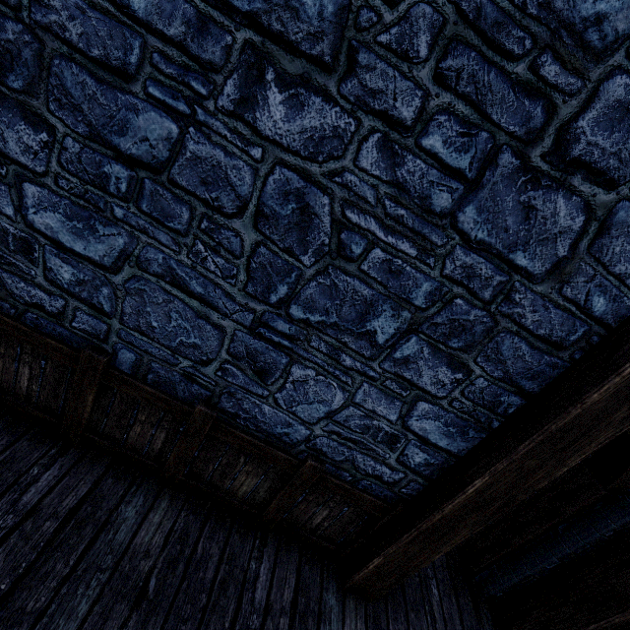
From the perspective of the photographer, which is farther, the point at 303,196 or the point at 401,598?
the point at 401,598

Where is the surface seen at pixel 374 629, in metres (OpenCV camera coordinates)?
(0.55, 2.92, 2.92)

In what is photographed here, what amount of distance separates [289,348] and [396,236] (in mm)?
1051

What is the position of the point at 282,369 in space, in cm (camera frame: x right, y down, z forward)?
(-25, 41, 236)

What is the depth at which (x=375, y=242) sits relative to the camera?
6.21 feet

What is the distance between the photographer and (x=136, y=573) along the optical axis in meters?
2.40

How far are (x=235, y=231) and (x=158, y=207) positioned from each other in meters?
0.49

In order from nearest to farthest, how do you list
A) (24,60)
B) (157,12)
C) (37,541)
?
(157,12)
(24,60)
(37,541)

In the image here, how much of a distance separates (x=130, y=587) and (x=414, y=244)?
3145 millimetres

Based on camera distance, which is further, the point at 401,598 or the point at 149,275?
the point at 401,598

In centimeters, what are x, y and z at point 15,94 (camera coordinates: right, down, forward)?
(-167, -123, 175)

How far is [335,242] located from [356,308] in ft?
1.51

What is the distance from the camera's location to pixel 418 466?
2.62 meters

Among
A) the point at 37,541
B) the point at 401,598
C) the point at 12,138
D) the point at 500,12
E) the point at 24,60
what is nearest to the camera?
the point at 500,12

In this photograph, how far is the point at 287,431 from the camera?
2613 mm

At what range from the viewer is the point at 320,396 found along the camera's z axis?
7.95 feet

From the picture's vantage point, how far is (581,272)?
6.05 ft

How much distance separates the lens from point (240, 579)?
2.70 m

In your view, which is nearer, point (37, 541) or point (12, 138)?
point (12, 138)

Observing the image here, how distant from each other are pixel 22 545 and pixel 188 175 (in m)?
2.79

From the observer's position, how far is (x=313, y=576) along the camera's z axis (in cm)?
302

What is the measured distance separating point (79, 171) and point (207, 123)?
87 cm

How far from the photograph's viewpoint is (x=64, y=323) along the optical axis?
7.81ft
